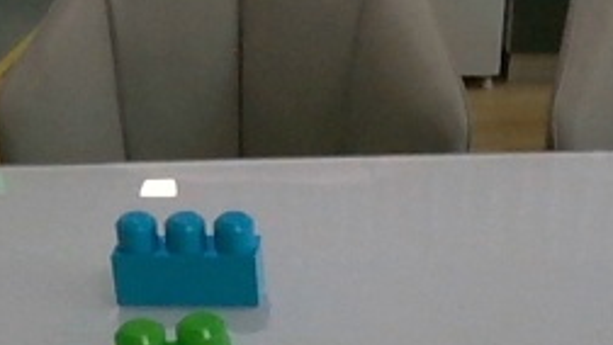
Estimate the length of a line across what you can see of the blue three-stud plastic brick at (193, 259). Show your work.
Real size ≈ 9.7 cm
Endpoints: (113, 259), (261, 259)
Apparent size = 261 - 113 = 148 px
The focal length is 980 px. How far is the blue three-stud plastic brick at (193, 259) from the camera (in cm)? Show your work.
Depth = focal length × real size / apparent size = 980 × 9.7 / 148 = 64.2 cm
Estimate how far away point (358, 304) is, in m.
0.651
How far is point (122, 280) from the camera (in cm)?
63.9
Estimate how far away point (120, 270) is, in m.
0.636
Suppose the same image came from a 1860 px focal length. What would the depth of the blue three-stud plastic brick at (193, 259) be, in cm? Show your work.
Depth = focal length × real size / apparent size = 1860 × 9.7 / 148 = 121.9 cm
